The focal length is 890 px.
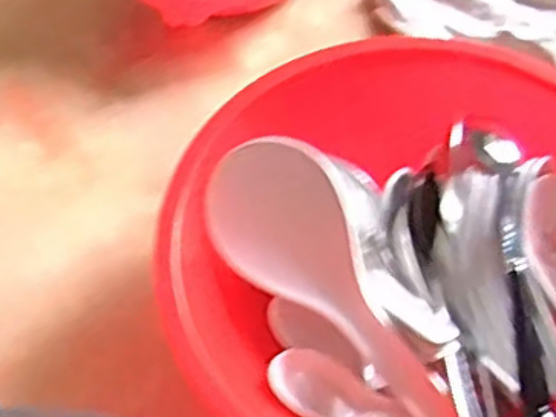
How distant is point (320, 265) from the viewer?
419mm

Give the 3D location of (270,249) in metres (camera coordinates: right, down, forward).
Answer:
(-0.003, 0.020, 0.429)

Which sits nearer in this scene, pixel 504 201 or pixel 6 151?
pixel 504 201

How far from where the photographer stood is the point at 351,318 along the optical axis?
413 millimetres

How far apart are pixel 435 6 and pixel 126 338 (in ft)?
0.980

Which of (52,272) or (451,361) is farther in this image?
(52,272)

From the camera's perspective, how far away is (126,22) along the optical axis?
0.592 meters

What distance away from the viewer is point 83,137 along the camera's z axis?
1.769 feet

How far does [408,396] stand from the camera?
1.325ft

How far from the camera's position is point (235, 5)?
555 millimetres

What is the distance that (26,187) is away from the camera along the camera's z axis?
522mm

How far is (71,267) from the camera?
49.6 cm

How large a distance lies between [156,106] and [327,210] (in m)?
0.171

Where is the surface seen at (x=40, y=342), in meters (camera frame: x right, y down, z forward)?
(-0.124, 0.070, 0.473)

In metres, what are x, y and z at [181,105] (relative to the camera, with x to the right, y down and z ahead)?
(-0.058, -0.063, 0.547)

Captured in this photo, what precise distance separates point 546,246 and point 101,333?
23.8 centimetres

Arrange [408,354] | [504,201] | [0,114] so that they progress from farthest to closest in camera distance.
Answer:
[0,114], [504,201], [408,354]

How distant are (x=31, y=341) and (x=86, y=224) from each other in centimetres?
7.3

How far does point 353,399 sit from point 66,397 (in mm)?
144

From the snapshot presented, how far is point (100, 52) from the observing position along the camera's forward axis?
57.4 centimetres

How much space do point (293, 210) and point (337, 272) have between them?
0.122ft

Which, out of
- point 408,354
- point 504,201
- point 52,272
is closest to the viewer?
point 408,354

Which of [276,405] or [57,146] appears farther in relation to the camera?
[57,146]
